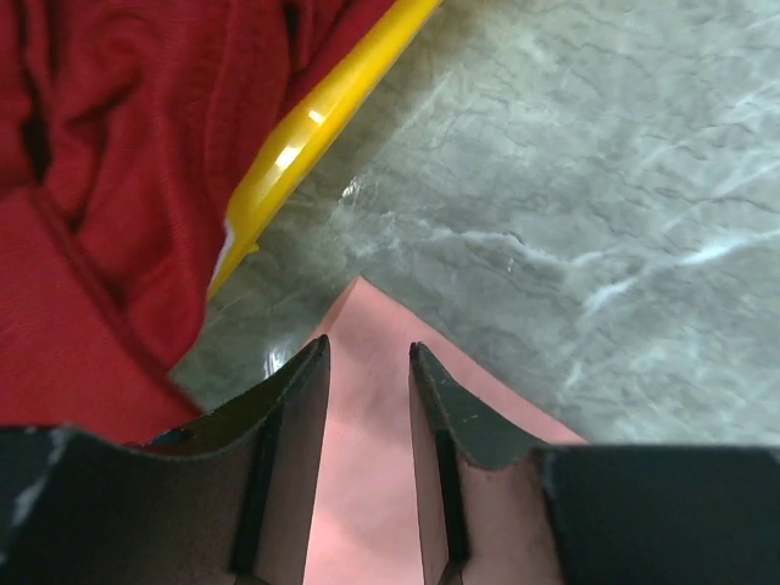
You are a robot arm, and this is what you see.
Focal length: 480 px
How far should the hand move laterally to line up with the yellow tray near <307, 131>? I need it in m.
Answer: left: 0.012 m
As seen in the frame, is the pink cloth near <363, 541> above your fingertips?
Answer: no
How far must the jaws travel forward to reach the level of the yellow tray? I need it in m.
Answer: 0.012 m
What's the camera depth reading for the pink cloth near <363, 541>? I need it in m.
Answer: 0.192 m
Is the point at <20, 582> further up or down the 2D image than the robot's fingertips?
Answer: down
